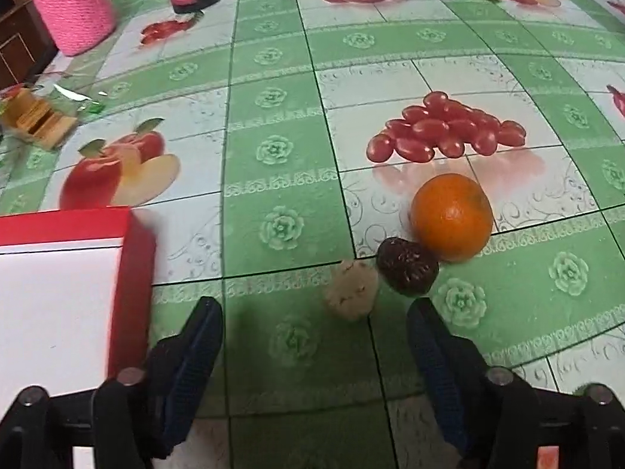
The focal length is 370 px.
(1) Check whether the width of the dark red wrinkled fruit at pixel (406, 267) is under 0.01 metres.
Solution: no
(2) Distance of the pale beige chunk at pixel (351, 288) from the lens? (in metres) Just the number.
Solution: 0.132
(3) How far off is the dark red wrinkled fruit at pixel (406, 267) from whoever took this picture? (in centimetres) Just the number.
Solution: 13.3
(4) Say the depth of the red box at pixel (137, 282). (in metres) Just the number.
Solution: 0.138
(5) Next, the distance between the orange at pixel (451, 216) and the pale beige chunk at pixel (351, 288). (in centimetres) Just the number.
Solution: 4.5
